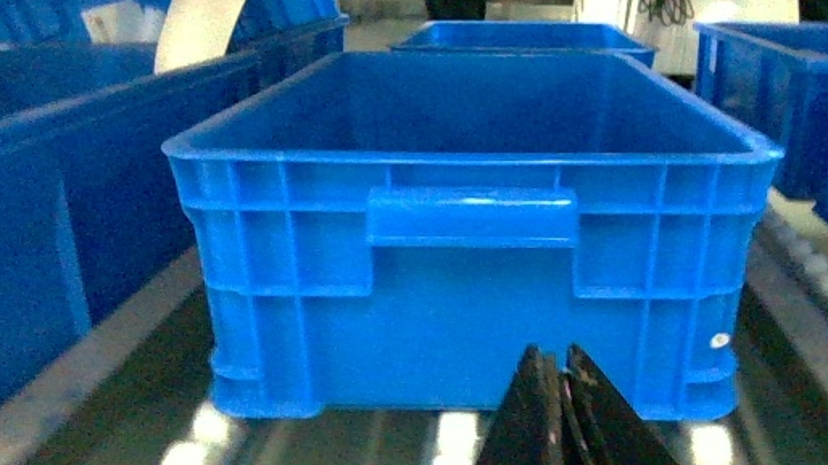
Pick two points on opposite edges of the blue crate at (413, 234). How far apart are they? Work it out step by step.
True size ~ 29.4 cm
Edge pixels: (196, 233), (749, 237)
Apparent size = sqrt((749 - 196)**2 + (237 - 233)**2) = 553 px
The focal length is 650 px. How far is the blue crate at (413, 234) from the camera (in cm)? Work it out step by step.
Depth = focal length * true size / apparent size = 650 * 29.4 / 553 = 34.6 cm
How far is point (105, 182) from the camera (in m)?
0.46
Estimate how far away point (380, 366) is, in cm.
37.9
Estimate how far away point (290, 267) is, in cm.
35.0
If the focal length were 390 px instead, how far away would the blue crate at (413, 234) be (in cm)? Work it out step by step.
Depth = focal length * true size / apparent size = 390 * 29.4 / 553 = 20.7 cm
